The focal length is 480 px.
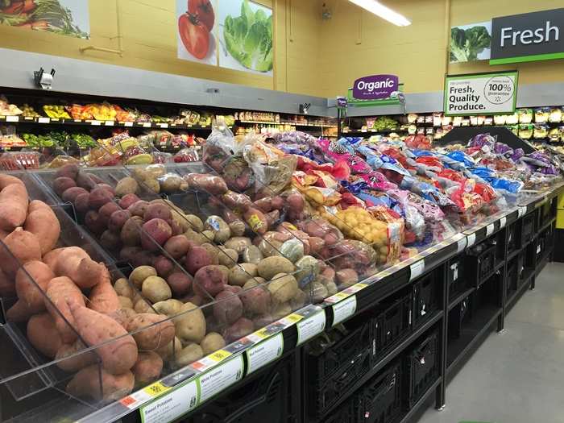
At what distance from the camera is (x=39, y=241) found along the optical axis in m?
1.12

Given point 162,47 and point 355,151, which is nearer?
point 355,151

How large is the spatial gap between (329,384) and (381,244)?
2.05 feet

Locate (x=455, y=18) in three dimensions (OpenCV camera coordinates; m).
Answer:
(3.76, -4.19, 10.37)

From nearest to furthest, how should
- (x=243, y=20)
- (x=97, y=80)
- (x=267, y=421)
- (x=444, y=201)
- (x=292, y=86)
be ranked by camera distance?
1. (x=267, y=421)
2. (x=444, y=201)
3. (x=97, y=80)
4. (x=243, y=20)
5. (x=292, y=86)

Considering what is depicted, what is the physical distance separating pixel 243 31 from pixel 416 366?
8404 mm

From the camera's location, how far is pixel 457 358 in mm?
2760

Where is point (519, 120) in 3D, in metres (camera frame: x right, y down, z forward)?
(4.36, -1.67, 8.78)

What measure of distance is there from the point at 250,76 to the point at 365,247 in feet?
29.5

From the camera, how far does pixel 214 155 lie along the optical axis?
2146 millimetres

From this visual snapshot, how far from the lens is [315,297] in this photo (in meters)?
1.46

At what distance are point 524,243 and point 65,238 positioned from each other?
379 cm

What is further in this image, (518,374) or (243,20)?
(243,20)

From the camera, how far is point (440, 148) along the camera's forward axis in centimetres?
480

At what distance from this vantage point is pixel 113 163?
6.19 feet

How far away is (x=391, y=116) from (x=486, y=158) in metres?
5.86

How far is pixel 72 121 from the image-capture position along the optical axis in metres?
5.84

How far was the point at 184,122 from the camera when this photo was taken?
7391mm

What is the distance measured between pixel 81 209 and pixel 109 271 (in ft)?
0.99

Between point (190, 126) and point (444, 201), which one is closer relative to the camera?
point (444, 201)

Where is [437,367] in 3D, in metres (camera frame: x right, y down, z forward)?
(0.80, 0.80, 2.45)

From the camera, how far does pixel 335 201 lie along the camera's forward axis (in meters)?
2.22

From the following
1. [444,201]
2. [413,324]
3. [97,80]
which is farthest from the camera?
[97,80]
